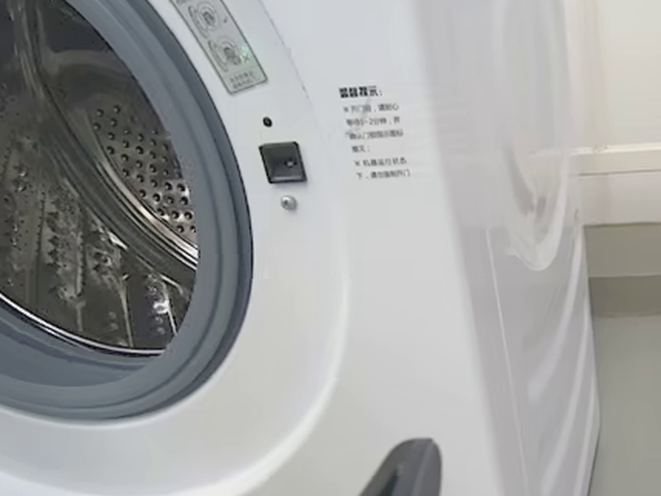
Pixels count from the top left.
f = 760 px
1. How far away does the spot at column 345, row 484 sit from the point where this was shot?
around 491 mm
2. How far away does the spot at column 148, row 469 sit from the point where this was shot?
around 577 mm
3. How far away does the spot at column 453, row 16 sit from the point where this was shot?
around 404 mm
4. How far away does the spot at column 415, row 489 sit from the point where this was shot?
around 91 mm
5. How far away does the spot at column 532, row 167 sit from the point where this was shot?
around 551 mm
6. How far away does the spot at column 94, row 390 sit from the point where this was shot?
around 565 mm
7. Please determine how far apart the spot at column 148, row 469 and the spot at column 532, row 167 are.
around 343 mm
